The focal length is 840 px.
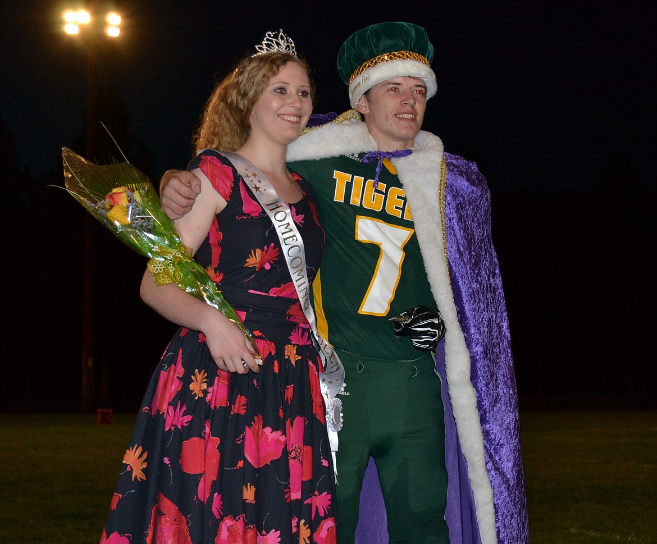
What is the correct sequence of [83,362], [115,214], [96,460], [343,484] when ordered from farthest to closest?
[83,362] > [96,460] > [343,484] > [115,214]

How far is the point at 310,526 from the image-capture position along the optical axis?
2.47 metres

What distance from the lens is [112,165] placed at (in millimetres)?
2496

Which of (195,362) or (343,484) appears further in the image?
(343,484)

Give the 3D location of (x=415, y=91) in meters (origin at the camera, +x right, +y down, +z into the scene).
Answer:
(0.36, -0.74, 3.48)

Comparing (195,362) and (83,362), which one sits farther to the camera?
(83,362)

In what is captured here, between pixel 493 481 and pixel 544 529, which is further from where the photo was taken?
pixel 544 529

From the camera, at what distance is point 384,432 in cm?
314

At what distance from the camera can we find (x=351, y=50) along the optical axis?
363 centimetres

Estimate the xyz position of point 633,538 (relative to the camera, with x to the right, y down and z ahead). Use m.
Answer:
(2.02, 1.77, 5.59)

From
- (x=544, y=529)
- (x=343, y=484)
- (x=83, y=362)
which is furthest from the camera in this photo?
(x=83, y=362)

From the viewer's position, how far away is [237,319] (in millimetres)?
2414

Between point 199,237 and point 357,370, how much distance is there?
923mm

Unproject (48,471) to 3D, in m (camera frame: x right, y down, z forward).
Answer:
(-2.67, 1.90, 8.05)

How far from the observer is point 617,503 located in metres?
6.81

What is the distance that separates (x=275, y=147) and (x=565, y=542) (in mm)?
3783

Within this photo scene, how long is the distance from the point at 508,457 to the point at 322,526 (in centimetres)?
112

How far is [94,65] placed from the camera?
61.1ft

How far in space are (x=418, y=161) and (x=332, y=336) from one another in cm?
81

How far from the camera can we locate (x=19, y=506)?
6.33 m

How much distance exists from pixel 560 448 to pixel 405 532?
8.06 metres

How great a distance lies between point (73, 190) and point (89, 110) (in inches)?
658

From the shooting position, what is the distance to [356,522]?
3127mm
